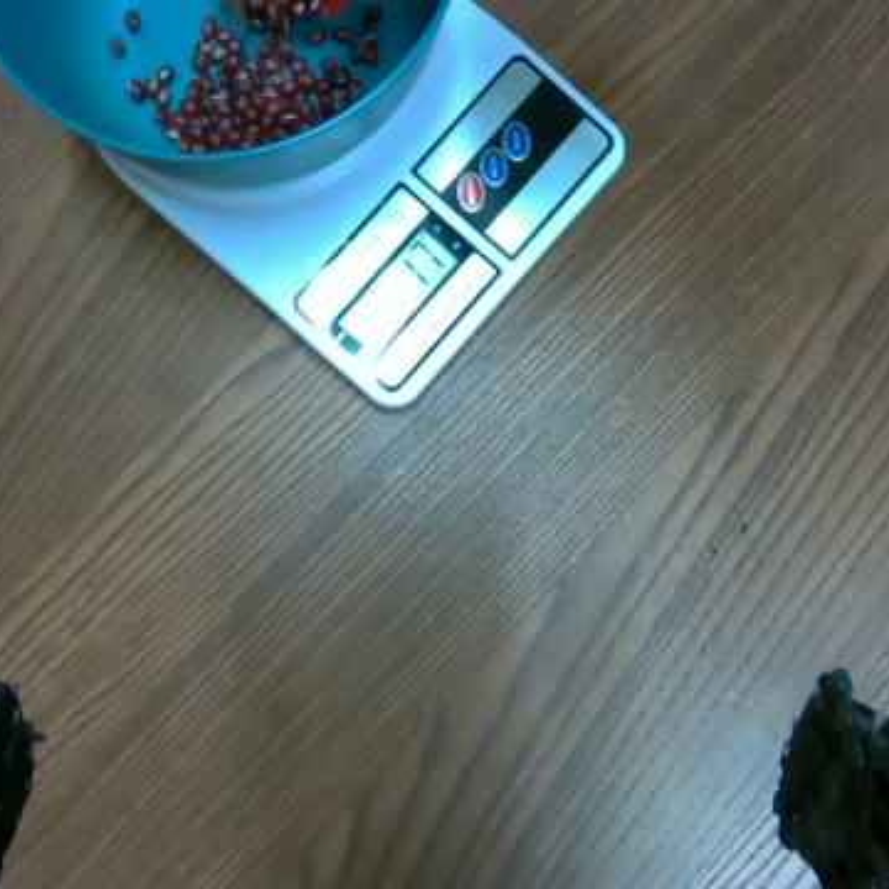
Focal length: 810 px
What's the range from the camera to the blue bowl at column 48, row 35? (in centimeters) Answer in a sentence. In this image, the depth of the blue bowl at column 48, row 35 is roughly 28.3 cm.
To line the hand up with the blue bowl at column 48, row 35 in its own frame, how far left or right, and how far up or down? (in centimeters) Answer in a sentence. To center the blue bowl at column 48, row 35 on the tool axis, the gripper moves 13.2 cm to the left and 7.9 cm up.
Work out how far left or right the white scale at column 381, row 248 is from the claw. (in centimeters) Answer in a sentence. The arm's lateral step to align the jaws with the white scale at column 381, row 248 is 1.5 cm to the left.
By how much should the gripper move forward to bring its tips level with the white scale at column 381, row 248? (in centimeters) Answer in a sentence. The gripper's remaining advance to be level with the white scale at column 381, row 248 is 25.6 cm.
